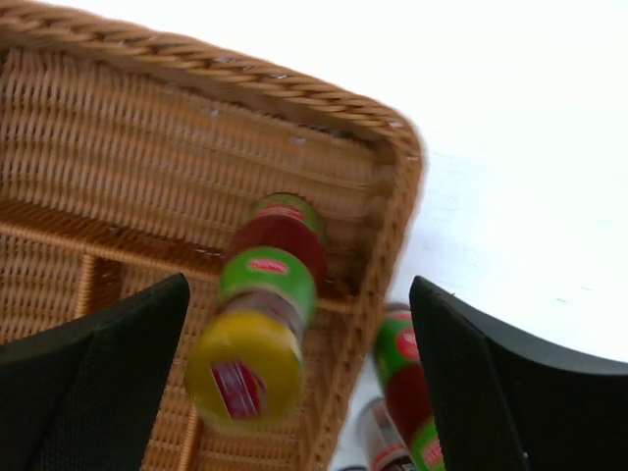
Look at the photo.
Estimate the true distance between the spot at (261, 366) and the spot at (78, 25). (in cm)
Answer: approx. 20.4 centimetres
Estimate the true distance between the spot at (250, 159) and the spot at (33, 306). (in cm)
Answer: approx. 20.8 centimetres
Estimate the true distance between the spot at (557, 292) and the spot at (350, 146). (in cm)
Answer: approx. 21.6 centimetres
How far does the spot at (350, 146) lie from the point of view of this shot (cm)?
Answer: approx. 27.1 centimetres
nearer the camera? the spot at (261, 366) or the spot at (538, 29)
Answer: the spot at (261, 366)
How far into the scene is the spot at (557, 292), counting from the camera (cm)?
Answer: approx. 32.0 centimetres
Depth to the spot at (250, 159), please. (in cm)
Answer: approx. 27.4 centimetres
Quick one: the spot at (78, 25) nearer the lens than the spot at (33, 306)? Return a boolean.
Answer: true
